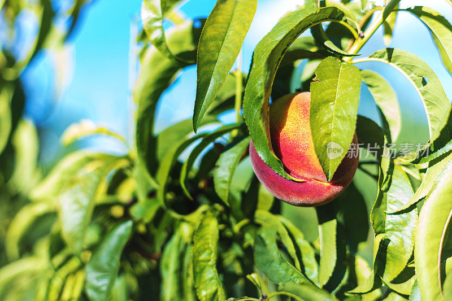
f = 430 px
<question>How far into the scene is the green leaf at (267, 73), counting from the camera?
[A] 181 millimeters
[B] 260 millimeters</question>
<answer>B</answer>
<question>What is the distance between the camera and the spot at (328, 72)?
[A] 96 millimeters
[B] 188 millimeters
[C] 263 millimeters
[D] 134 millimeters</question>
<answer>C</answer>
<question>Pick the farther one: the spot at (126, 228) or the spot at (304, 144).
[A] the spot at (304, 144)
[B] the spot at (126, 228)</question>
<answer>B</answer>
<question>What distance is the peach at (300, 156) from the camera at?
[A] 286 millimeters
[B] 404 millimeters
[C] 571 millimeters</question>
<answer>A</answer>
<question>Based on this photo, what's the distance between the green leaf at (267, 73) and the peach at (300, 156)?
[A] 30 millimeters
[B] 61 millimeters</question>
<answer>B</answer>
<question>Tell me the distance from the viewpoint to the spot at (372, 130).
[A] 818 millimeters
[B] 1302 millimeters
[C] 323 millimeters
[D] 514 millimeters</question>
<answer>C</answer>
